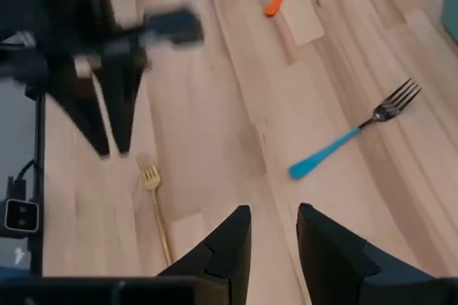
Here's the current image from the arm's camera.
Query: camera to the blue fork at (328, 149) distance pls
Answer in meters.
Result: 0.345
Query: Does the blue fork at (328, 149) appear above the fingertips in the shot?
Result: yes
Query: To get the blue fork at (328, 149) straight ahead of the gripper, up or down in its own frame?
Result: down
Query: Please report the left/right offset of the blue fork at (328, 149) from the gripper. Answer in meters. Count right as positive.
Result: 0.082
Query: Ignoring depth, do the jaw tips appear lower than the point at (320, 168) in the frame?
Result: yes
